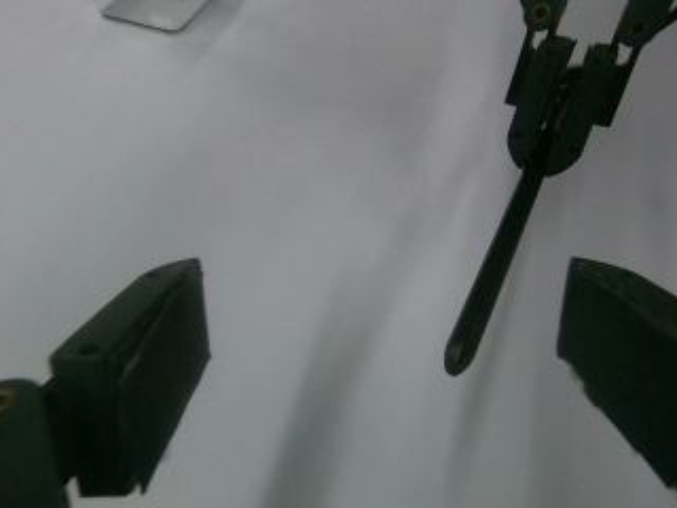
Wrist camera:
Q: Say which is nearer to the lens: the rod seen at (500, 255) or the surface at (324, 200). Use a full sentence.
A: In the comparison between the rod seen at (500, 255) and the surface at (324, 200), the closer to the camera is the rod seen at (500, 255).
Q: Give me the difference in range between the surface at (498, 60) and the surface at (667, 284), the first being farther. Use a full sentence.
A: The depth gap between the surface at (667, 284) and the farther surface at (498, 60) is 7.5 cm.
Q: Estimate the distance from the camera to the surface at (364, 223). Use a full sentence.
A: Seen from the camera, the surface at (364, 223) lies at a depth of 20.2 cm.
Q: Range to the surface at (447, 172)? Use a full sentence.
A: The surface at (447, 172) has a depth from the camera of 21.7 cm.
